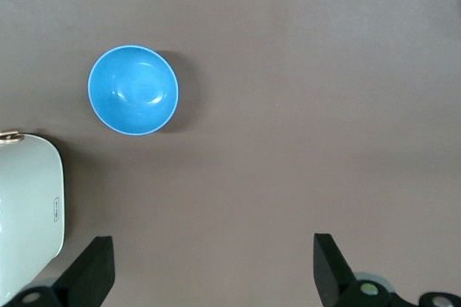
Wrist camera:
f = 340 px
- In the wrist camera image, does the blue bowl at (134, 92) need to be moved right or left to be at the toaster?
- left
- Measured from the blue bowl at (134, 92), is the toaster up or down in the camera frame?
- down
